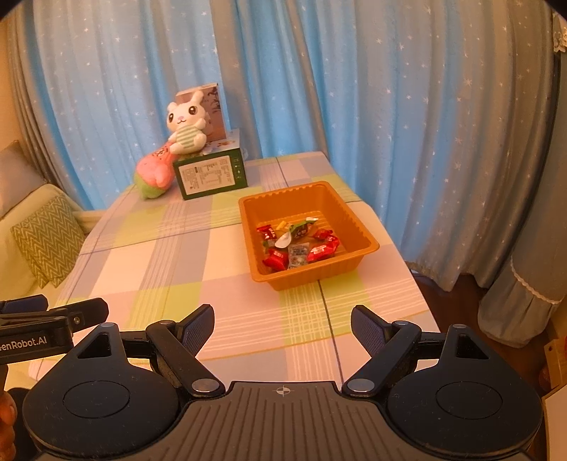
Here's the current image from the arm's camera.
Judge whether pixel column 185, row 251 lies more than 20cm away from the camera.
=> yes
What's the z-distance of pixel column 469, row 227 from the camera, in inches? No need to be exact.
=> 39in
